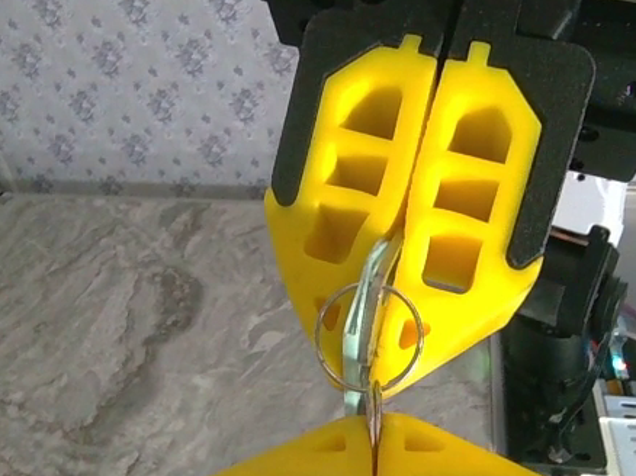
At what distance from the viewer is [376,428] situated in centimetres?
8.3

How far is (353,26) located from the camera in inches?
4.20

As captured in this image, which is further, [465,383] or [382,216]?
[465,383]

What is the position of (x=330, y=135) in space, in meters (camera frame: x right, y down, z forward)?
(0.002, -0.019, 0.105)

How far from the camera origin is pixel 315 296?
104 millimetres

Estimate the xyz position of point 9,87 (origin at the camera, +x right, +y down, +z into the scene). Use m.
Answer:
(-0.421, -0.206, 0.810)

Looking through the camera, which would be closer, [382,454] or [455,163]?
[382,454]

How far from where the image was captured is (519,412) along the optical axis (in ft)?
1.410

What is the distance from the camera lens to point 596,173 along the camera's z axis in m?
0.147

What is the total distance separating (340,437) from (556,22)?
78 millimetres

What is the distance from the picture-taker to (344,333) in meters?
0.096

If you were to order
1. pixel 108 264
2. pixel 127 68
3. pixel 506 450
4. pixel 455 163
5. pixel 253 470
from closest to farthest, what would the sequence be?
pixel 253 470 → pixel 455 163 → pixel 506 450 → pixel 108 264 → pixel 127 68

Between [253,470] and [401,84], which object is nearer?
[253,470]

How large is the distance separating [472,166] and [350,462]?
5.3cm

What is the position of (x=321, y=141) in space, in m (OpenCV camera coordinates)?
(0.001, -0.018, 0.106)

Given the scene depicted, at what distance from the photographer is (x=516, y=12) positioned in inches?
3.81

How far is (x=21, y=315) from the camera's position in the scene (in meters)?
0.603

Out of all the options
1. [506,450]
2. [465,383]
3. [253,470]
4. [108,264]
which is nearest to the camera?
[253,470]

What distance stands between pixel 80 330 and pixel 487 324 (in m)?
0.549

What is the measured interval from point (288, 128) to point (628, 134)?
8.4 cm

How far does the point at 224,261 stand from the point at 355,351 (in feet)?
1.822

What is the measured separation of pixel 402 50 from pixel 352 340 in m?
0.053

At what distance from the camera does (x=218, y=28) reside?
0.696 m
